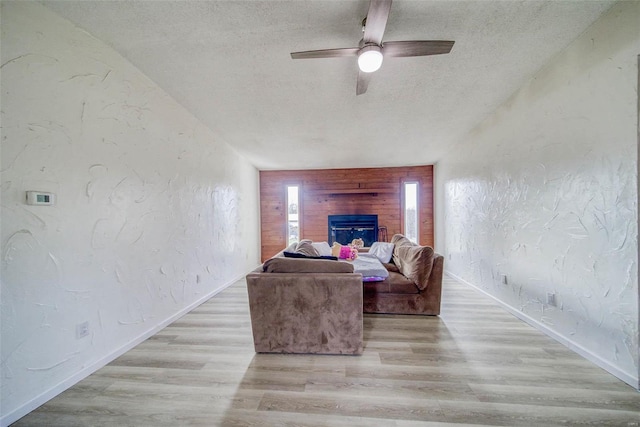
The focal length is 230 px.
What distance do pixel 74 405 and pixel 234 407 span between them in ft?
3.39

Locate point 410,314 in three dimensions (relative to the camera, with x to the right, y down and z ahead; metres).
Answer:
(1.07, 1.20, 2.70)

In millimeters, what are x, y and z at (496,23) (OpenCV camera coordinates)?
(1254, -1349, 1615)

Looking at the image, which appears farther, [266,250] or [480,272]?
[266,250]

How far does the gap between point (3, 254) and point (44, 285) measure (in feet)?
0.93

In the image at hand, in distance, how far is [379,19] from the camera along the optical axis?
140cm

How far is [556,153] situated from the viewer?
2.06 m

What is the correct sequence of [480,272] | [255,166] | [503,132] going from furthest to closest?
[255,166], [480,272], [503,132]

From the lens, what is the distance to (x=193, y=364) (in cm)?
184

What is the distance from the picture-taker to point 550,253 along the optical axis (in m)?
2.13

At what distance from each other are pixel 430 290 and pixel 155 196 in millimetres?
3205

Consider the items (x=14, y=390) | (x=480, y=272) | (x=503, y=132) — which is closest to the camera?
(x=14, y=390)

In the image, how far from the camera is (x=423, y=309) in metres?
2.67

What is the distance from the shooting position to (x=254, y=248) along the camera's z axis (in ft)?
18.6

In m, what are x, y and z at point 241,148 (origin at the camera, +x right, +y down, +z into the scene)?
(-1.48, -1.23, 4.30)

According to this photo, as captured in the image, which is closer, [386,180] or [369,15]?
[369,15]

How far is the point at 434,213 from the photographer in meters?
5.62

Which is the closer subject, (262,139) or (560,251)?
(560,251)

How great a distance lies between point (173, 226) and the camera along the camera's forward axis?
2.63 meters

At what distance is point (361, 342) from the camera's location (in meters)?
1.91

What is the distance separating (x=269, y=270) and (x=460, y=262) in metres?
3.60

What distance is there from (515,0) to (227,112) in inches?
111

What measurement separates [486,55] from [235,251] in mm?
4465
